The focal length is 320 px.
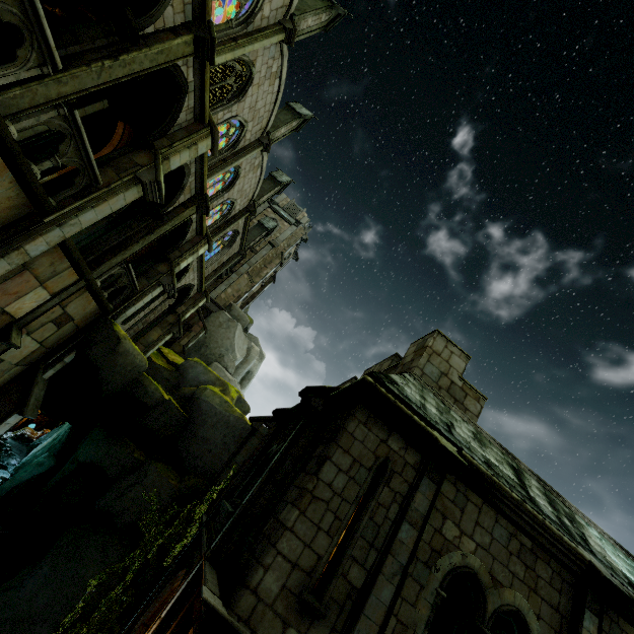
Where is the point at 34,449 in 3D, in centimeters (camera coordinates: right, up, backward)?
(-1620, -763, -1860)

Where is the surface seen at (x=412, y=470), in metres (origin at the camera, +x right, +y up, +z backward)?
(1.86, -2.98, -6.36)

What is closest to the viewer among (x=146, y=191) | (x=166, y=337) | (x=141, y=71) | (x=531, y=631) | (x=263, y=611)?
(x=263, y=611)

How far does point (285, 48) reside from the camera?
15.8 metres

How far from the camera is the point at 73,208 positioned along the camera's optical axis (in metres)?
8.07

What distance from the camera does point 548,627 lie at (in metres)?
5.87

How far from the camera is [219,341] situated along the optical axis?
2805 centimetres

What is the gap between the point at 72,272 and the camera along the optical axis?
10.0m

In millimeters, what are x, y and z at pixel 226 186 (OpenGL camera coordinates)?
(-5808, 8437, -20794)

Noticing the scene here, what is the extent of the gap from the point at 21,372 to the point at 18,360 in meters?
0.78

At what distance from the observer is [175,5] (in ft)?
24.3

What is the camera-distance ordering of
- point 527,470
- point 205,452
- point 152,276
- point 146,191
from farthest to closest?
point 205,452
point 152,276
point 146,191
point 527,470

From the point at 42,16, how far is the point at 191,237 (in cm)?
1032

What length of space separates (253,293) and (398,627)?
34.7m

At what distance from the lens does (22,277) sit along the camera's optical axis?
8.66 metres

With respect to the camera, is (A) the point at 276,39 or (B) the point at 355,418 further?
(A) the point at 276,39

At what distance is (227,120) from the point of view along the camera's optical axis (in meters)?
16.1

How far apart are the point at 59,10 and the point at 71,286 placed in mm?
7119

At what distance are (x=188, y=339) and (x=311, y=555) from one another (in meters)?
22.5

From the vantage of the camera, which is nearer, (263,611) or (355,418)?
(263,611)

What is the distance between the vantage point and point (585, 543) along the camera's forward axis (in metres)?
7.38

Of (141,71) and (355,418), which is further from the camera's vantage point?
(141,71)

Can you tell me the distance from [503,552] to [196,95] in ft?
44.6
